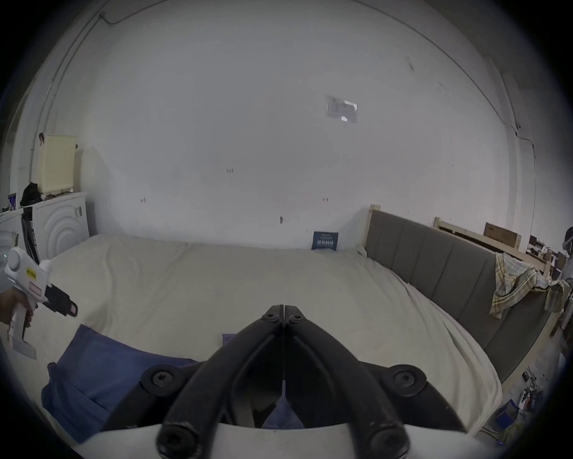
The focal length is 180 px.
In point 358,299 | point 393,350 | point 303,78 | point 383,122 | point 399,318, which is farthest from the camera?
point 383,122

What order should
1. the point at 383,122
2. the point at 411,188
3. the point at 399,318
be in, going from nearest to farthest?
the point at 399,318 → the point at 383,122 → the point at 411,188

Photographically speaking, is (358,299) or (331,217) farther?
(331,217)

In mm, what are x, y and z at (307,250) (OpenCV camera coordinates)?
(134, 130, 1098)

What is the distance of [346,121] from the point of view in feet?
3.26

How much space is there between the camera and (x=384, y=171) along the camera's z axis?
110.7 centimetres

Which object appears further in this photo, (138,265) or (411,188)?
(411,188)

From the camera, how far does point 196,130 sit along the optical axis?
89.5 centimetres

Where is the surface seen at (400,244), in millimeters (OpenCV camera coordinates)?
(570, 72, 760)

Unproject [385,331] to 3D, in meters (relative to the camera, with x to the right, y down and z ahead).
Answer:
(0.304, 0.306, 0.421)

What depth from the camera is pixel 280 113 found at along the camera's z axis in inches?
36.94

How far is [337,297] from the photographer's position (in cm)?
60.6

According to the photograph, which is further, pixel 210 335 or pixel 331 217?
pixel 331 217

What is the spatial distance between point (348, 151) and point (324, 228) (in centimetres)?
54.0

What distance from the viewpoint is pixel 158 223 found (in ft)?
3.26

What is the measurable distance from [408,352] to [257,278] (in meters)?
0.61

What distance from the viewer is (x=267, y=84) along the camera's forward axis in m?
0.87

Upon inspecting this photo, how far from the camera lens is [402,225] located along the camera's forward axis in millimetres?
763

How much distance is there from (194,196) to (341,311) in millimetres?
1009

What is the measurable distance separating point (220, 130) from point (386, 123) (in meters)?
1.16

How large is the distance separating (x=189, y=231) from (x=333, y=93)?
4.375 ft

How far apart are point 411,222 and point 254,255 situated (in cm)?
82.6

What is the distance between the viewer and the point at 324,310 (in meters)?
0.53
